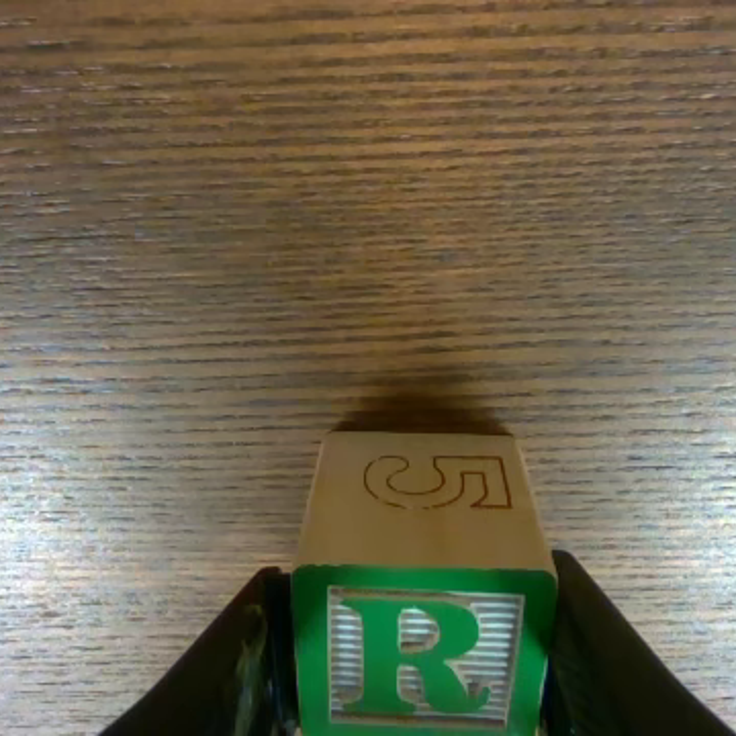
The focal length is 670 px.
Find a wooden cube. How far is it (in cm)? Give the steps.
Location: (426, 571)
Edge pixels: (293, 583), (555, 583)
Apparent span = 555 - 293 = 262 px
Physical span ~ 2.9 cm
Depth = focal length * physical span / apparent span = 670 * 2.9 / 262 = 7.4 cm
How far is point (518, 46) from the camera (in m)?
0.082
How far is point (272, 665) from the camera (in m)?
0.070
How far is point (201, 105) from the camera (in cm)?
8.7
